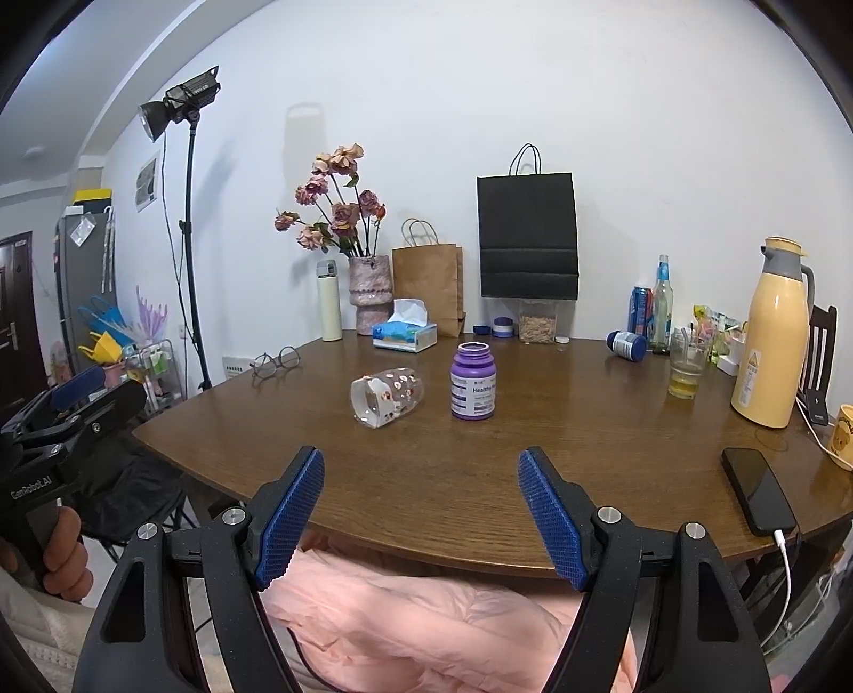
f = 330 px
the purple bottle distance from viewpoint: 43 centimetres
the purple bottle width (real): 6 centimetres
physical length of the purple bottle: 11 centimetres
